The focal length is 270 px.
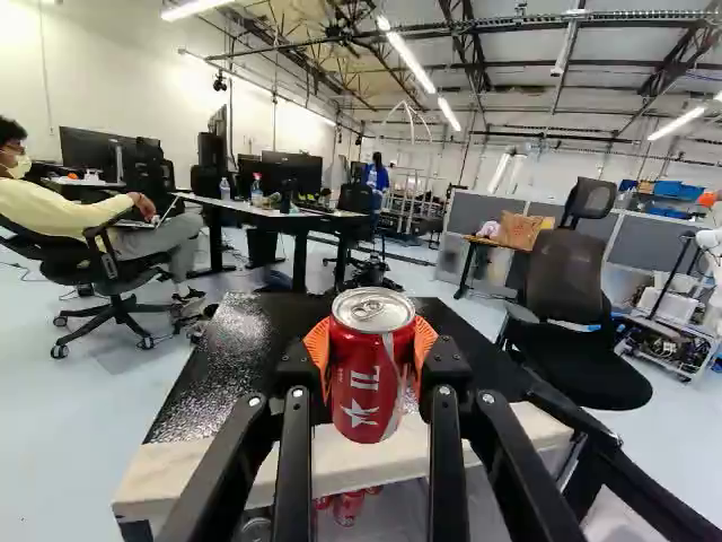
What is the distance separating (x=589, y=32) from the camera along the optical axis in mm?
4265

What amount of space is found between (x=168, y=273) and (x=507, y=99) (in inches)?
319.90

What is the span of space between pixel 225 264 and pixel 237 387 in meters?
3.268

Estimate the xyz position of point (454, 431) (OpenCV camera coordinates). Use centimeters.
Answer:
(3.3, 6.0, 10.8)

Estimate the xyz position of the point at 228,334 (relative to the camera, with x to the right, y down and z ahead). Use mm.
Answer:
(-214, 77, 402)

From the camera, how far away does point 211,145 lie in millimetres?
4208

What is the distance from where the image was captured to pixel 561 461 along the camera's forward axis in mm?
319

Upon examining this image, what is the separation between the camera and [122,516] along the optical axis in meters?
0.182

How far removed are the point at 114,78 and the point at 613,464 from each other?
7584 mm

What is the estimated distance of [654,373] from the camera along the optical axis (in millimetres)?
2135

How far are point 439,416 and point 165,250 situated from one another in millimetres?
1757

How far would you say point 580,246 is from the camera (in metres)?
1.361

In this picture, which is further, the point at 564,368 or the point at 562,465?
the point at 564,368

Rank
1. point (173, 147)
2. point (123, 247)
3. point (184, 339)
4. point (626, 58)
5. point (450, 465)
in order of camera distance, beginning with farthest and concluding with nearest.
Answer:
point (173, 147) > point (626, 58) > point (184, 339) > point (123, 247) > point (450, 465)

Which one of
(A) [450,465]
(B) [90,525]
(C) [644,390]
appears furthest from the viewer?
(C) [644,390]

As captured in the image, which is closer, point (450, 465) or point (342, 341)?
point (450, 465)

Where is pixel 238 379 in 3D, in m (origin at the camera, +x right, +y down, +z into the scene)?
(-0.157, 0.114, 0.317)

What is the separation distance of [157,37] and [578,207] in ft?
24.635

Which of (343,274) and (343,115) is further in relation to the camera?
(343,115)

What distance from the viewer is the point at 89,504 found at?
78.8 cm

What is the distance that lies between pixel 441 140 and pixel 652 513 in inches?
310.78

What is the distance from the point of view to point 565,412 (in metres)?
0.316

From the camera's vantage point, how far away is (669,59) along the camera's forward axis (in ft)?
14.118
